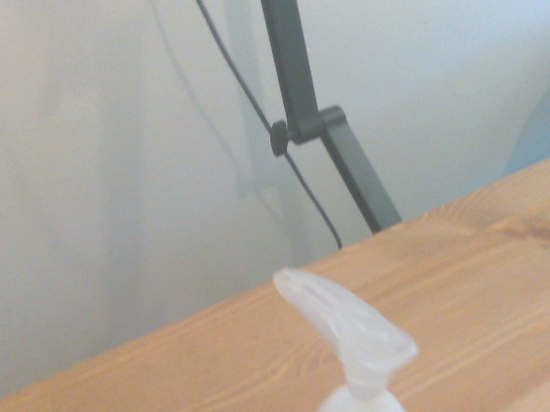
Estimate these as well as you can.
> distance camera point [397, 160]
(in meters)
about 0.949 m
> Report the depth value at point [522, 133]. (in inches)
about 42.5 in
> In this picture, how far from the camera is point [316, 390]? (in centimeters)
about 34.7 cm
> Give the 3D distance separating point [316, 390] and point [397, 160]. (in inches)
about 25.6 in
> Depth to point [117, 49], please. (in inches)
about 25.2 in
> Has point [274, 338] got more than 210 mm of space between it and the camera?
yep
